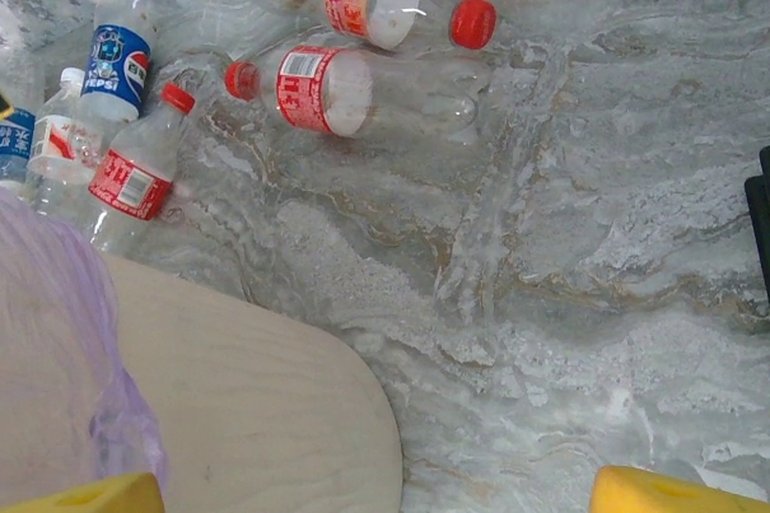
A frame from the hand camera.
If this photo were rotated 90 degrees counterclockwise, would the red cap at x=474, y=26 end up above or below the labelled bottle at x=340, y=92?
Above.

Is 'go left' good advice for getting the gripper to the red cap at x=474, y=26, judging by the camera view?
No.

